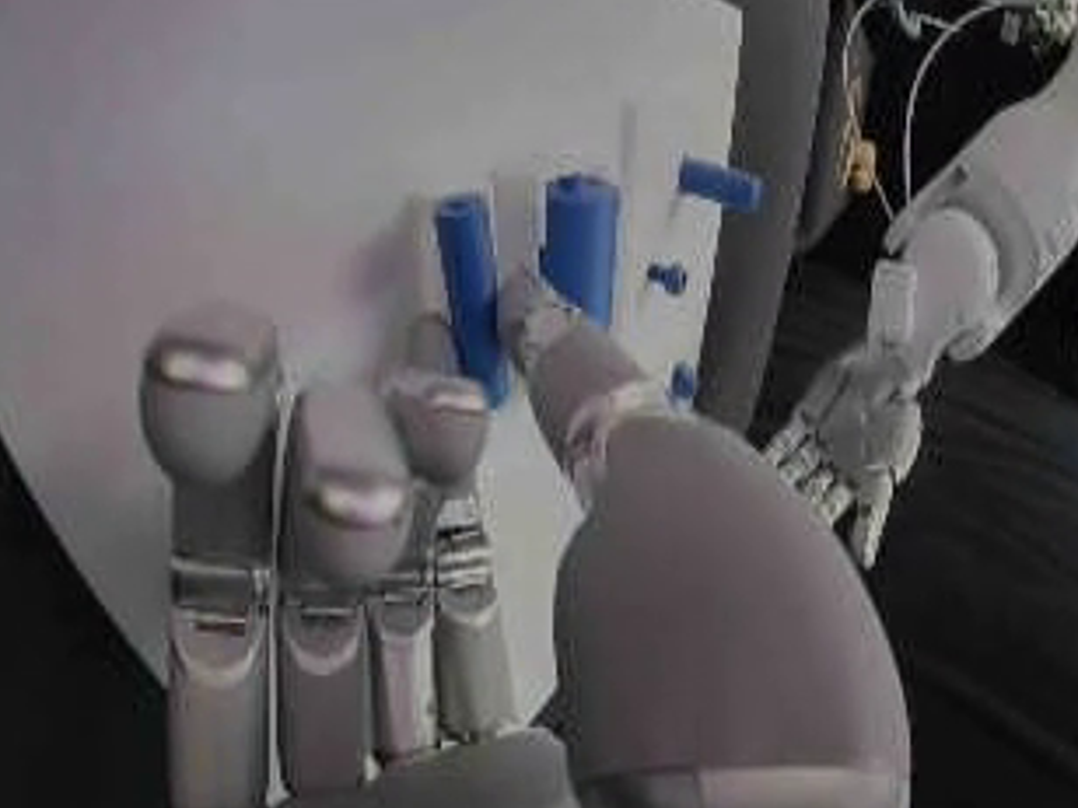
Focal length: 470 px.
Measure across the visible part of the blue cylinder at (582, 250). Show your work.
Physical size ~ 2.4 cm
Opposite edges: (544, 249), (614, 252)
Apparent size = sqrt((614 - 544)**2 + (252 - 249)**2) = 70 px
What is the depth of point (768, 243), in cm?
48.9
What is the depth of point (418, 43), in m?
0.109
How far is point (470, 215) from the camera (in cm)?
12.1
